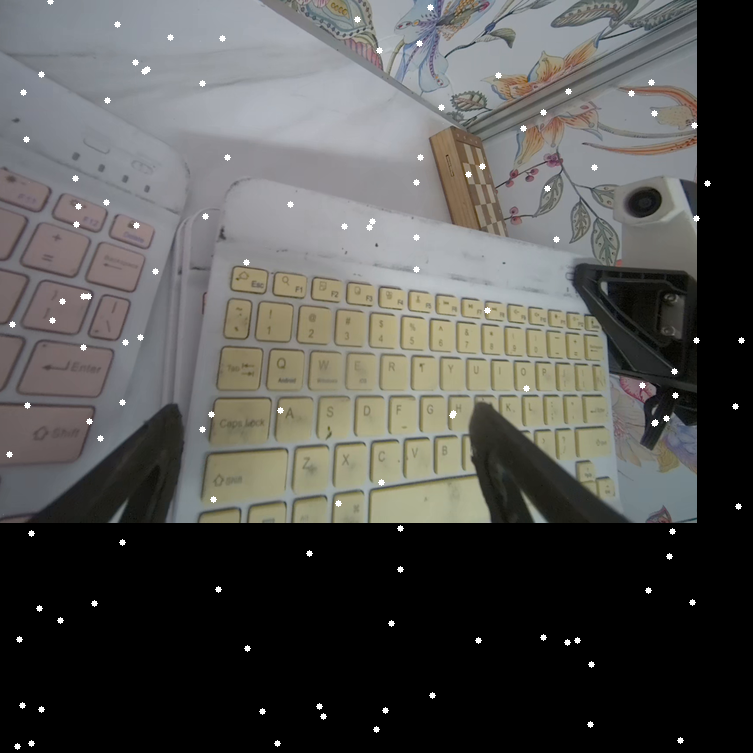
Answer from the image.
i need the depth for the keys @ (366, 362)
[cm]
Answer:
About 12.1 cm
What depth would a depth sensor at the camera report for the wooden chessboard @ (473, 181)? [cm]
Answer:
About 37.9 cm
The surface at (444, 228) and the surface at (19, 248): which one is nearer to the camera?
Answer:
The surface at (19, 248)
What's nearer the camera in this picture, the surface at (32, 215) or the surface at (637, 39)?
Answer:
The surface at (32, 215)
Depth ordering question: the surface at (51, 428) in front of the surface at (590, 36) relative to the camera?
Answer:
Yes
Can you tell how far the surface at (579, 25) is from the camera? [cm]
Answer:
About 40.1 cm
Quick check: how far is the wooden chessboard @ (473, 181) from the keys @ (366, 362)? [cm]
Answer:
About 32.7 cm
